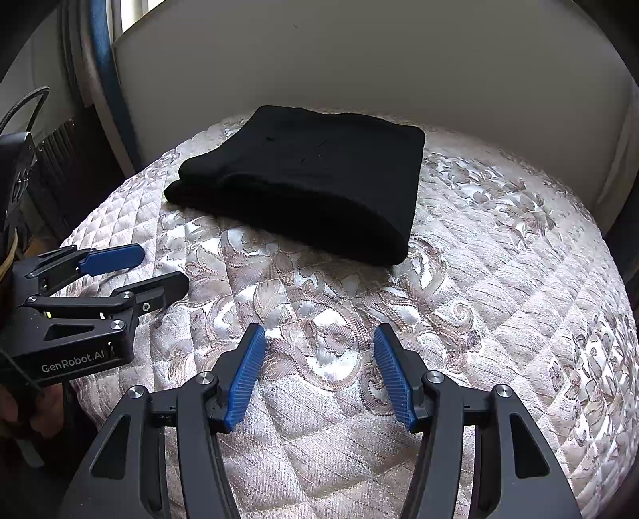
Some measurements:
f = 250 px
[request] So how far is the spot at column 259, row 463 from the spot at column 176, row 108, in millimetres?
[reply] 953 millimetres
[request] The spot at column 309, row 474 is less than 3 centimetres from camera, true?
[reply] No
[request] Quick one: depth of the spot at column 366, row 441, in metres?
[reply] 0.083 metres
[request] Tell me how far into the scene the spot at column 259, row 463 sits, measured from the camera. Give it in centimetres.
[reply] 7.6 centimetres
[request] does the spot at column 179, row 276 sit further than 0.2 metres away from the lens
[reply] No
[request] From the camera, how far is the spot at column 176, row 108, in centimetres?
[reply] 63.5 centimetres
